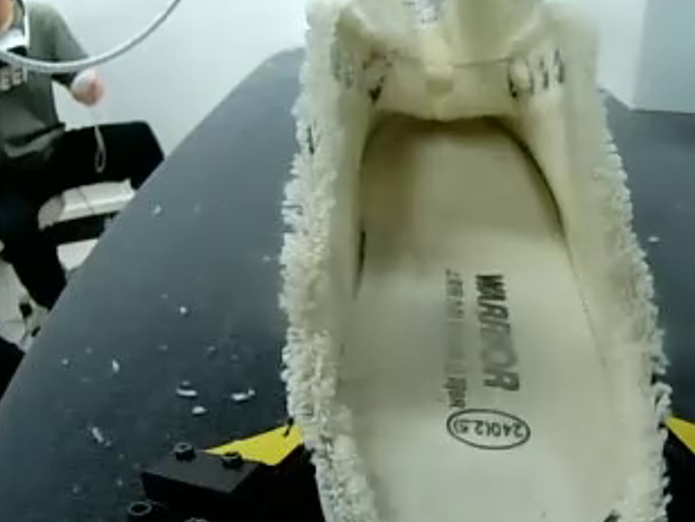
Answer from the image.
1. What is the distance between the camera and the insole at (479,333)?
Approximately 12.1 centimeters.
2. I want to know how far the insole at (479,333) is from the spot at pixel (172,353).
Around 11.2 centimeters, point to point.
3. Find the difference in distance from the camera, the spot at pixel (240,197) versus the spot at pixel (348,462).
18.3 centimeters.
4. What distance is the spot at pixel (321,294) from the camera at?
Roughly 9.4 centimeters from the viewpoint.
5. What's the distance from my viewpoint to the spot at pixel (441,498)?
8.0 centimeters, roughly.
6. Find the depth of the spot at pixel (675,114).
Approximately 32.1 centimeters.
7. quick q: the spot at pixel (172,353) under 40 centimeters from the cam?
yes
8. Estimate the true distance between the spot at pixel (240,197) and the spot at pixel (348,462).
That's roughly 20.5 centimeters.
